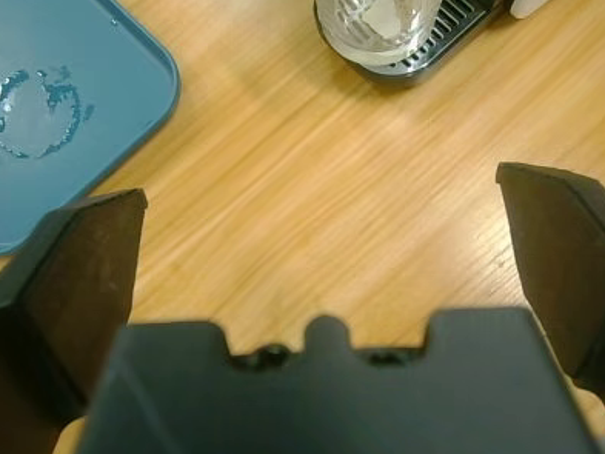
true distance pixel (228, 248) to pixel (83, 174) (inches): 4
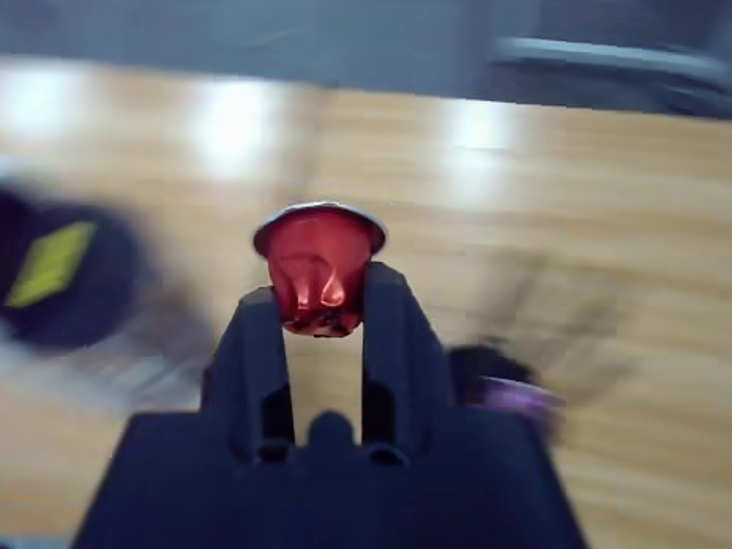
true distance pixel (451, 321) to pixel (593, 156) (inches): 10
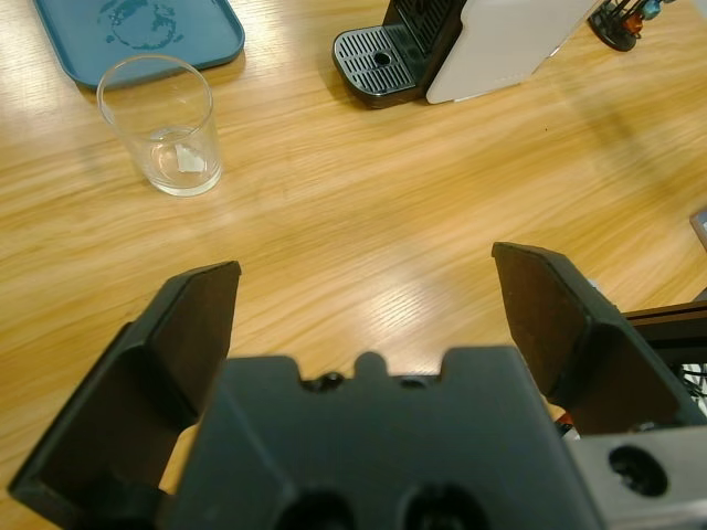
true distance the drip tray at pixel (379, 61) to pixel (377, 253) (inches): 8
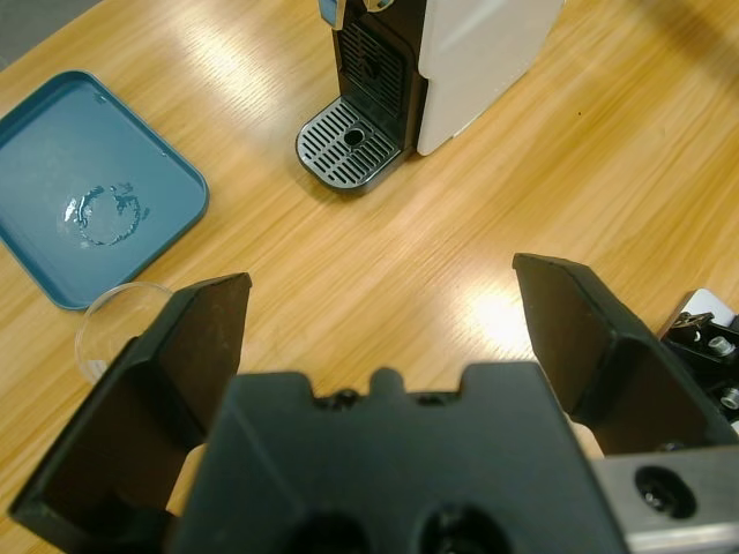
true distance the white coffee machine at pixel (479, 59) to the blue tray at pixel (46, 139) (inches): 17
